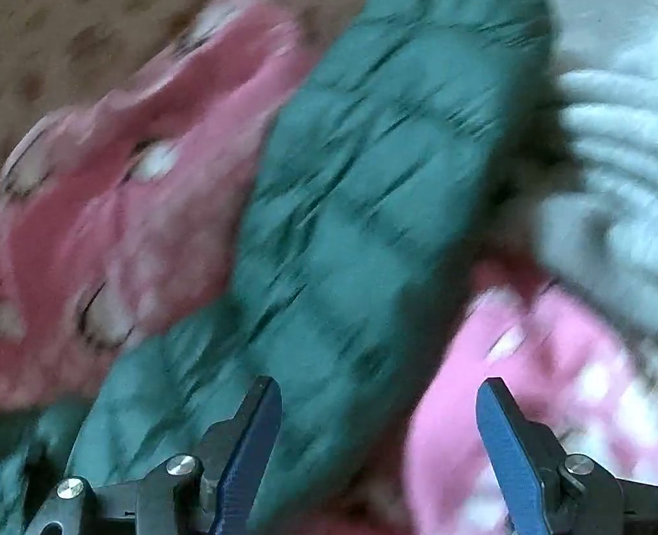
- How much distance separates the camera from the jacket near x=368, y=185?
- 17.6 cm
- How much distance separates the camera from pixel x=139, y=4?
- 26.4 cm
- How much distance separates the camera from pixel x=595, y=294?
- 13.2 cm
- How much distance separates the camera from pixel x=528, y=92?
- 14.2 cm
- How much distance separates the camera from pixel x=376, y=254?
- 16.5 cm
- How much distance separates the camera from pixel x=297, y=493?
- 14.5 cm
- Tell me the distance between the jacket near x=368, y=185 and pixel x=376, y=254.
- 3.4 cm
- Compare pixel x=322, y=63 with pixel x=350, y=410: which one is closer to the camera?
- pixel x=350, y=410
